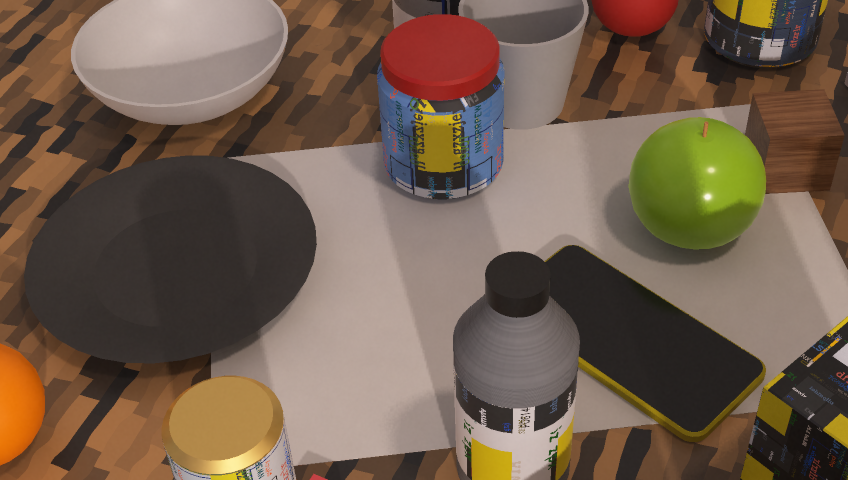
Q: Say the depth of the cube at (x=795, y=139). Roughly is fine.
A: 31 inches
Q: As seen in the photo, which lies farther from the camera: the surface at (x=705, y=422) or the cup at (x=533, y=64)?
A: The cup at (x=533, y=64)
Q: How much is the distance from the cup at (x=533, y=64) to the cube at (x=795, y=139)? Roughly is fine.
A: 7 inches
